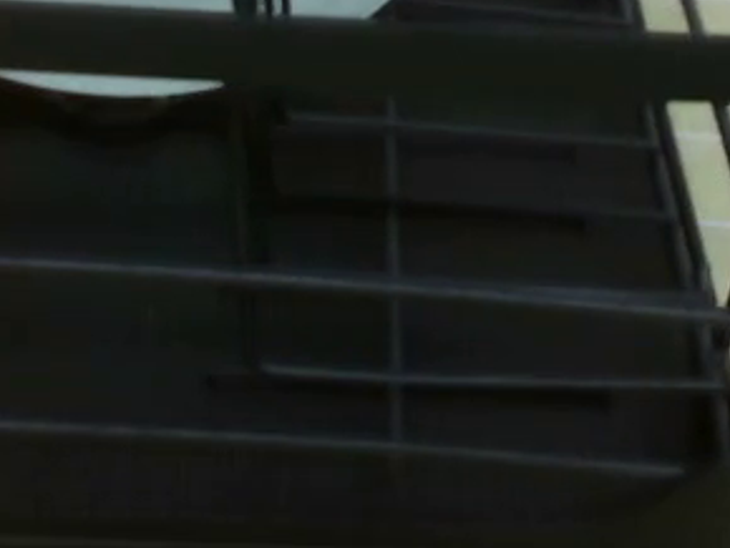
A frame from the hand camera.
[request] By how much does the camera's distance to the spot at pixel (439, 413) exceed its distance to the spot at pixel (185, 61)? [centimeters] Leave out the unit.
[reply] 10.9
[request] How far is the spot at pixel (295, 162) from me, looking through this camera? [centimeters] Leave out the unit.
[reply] 43.8
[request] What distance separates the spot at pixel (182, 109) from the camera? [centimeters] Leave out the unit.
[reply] 45.7
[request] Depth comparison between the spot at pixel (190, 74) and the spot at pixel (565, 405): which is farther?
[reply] spot at pixel (565, 405)
